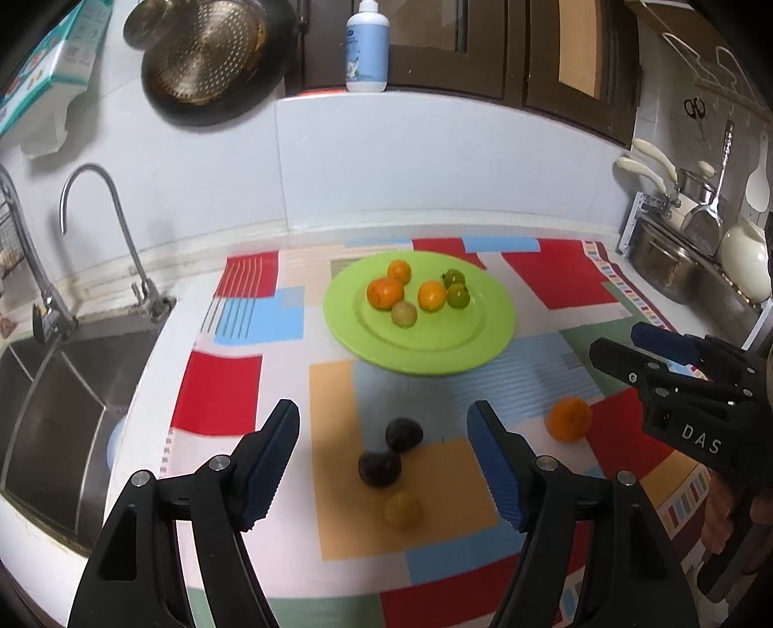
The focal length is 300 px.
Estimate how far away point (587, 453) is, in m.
0.204
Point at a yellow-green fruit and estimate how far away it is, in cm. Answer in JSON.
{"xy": [404, 508], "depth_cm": 16.5}
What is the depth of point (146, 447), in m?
0.197
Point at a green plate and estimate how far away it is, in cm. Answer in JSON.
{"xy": [447, 341], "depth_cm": 30.4}
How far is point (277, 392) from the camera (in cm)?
25.7
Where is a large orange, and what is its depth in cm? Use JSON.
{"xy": [385, 291], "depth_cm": 31.9}
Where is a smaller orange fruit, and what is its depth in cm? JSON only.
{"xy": [433, 291], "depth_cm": 32.6}
